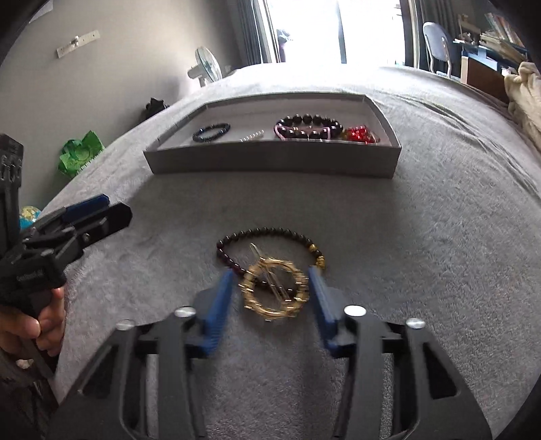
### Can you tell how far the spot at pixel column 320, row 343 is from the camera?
9.6 cm

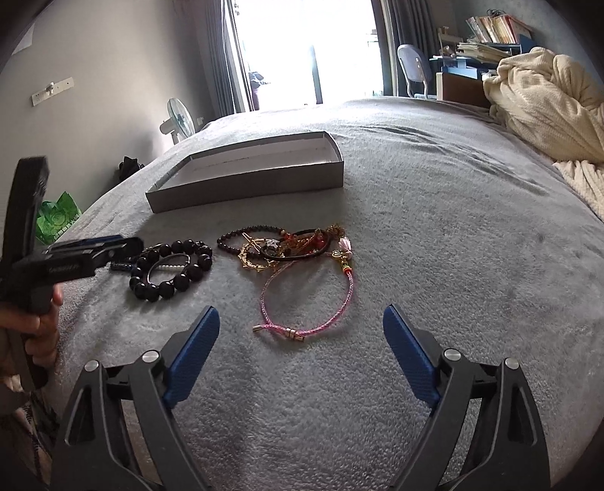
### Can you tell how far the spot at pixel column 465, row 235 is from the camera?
19.1 cm

